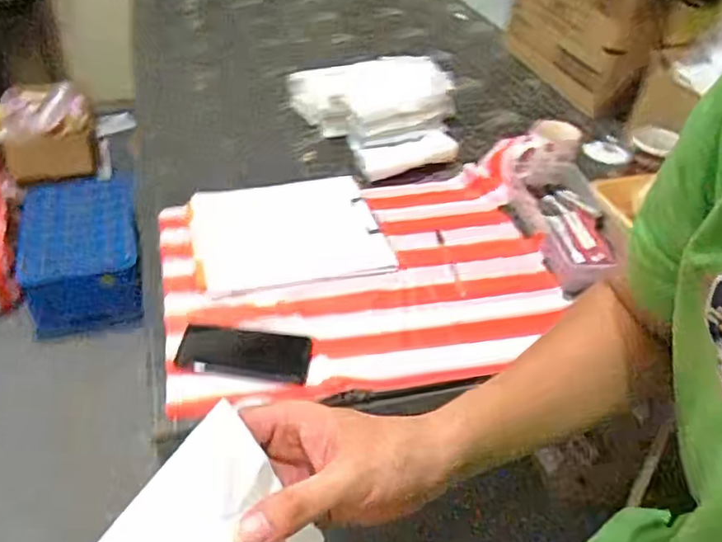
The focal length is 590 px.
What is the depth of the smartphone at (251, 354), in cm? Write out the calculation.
Edge pixels: (179, 344), (311, 360)
Real size across the line of sight ≈ 17.0 cm
Size in pixels = √((311 − 179)² + (360 − 344)²) = 133 px
Depth = focal length × real size ÷ size in pixels = 590 × 17.0 ÷ 133 = 75.4 cm
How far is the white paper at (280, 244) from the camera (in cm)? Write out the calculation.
Edge pixels: (192, 248), (376, 220)
Real size across the line of sight ≈ 29.7 cm
Size in pixels = √((376 − 192)² + (248 − 220)²) = 186 px
Depth = focal length × real size ÷ size in pixels = 590 × 29.7 ÷ 186 = 94.2 cm
